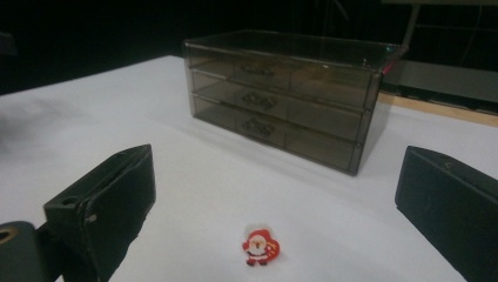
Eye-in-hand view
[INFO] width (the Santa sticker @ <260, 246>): 22 millimetres.
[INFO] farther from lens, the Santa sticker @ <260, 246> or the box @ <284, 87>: The box.
